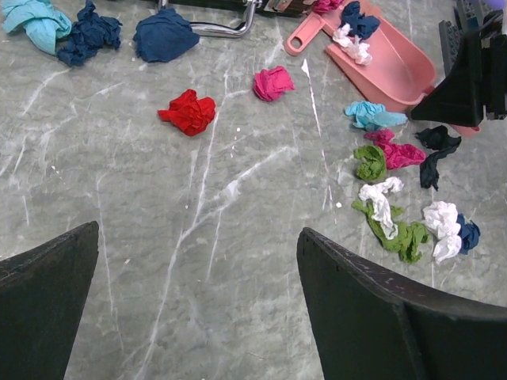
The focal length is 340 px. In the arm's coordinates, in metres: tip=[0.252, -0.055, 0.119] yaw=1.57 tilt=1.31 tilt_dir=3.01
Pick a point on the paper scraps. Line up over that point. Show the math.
Paper scraps: pixel (190, 111)
Spot straight below the gripper: (136, 269)
Error right in the image ≈ 0.024 m
Error up in the image ≈ 0.121 m
Image right, in the arm's axes = (cos(yaw), sin(yaw)) = (cos(1.57), sin(1.57)) = (0.001, 1.000)
Image up, in the arm's axes = (-sin(yaw), cos(yaw)) = (-1.000, 0.001)
Move = error right · image right + error up · image up = 0.024 · (0.001, 1.000) + 0.121 · (-1.000, 0.001) = (-0.121, 0.024) m
Goal = tip + move = (0.252, -0.055) + (-0.121, 0.024) = (0.131, -0.031) m
Length of the move = √((-0.121)² + 0.024²) = 0.123 m
Lined up before moving (within 0.02 m)? 0.123 ≥ 0.02, so no
